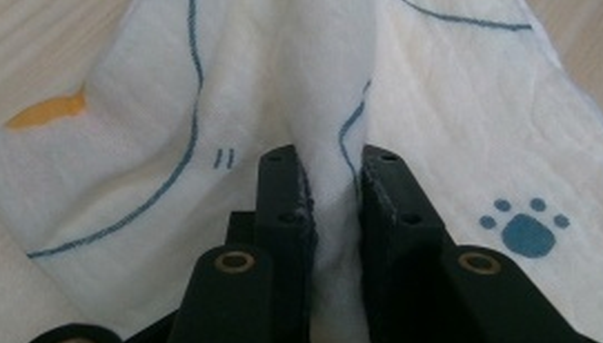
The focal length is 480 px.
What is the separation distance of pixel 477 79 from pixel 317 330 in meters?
0.069

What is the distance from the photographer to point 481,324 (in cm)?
6.0

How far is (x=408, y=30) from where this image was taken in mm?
119

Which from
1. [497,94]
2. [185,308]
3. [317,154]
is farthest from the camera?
[497,94]

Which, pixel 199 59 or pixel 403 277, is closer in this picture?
pixel 403 277

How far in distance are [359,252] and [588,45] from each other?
0.330 ft

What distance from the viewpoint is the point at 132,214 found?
9.6 centimetres

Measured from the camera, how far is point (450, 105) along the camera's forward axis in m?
0.112

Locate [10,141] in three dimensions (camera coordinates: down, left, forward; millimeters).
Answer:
(-7, 71, 114)

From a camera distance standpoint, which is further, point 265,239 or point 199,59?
point 199,59

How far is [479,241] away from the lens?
10.3 cm

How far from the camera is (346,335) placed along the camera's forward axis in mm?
90

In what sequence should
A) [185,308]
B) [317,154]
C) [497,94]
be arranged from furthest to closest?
[497,94] > [317,154] > [185,308]

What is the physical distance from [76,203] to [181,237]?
0.035 meters

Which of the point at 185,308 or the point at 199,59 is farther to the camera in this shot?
the point at 199,59

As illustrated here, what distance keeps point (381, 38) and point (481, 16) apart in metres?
0.027

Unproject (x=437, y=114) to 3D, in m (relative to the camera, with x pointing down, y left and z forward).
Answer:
(-0.013, -0.031, 0.111)

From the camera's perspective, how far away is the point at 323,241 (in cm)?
9.0

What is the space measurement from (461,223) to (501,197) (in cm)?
1.5

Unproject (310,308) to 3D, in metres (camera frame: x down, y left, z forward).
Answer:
(0.025, -0.001, 0.088)

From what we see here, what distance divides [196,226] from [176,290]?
0.50 inches

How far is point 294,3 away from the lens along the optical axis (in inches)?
4.28

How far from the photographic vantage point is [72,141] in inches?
4.52
